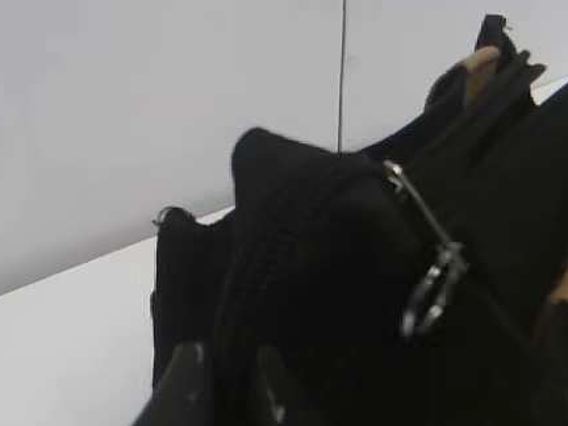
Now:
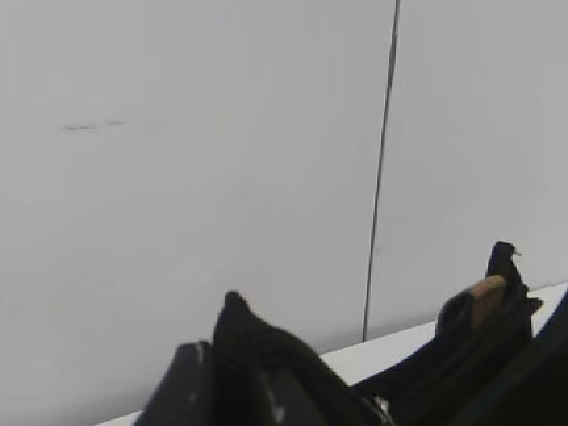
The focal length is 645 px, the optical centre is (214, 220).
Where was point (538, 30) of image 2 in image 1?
out of view
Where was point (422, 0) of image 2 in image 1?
out of view
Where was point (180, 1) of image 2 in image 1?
out of view
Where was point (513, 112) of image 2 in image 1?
out of view
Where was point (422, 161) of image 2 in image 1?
out of view
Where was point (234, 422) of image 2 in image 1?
on the gripper
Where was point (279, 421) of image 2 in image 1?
on the gripper
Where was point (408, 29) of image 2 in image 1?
out of view
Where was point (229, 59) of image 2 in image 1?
out of view
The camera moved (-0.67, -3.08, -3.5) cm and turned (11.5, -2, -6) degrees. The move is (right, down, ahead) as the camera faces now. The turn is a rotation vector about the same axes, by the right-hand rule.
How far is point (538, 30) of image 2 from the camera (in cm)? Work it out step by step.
Match in image 1: out of view, so can't triangulate
Depth by eye ≈ 56.3 cm
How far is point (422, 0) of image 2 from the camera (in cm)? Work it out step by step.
Match in image 1: out of view, so can't triangulate
Depth by eye ≈ 49.7 cm
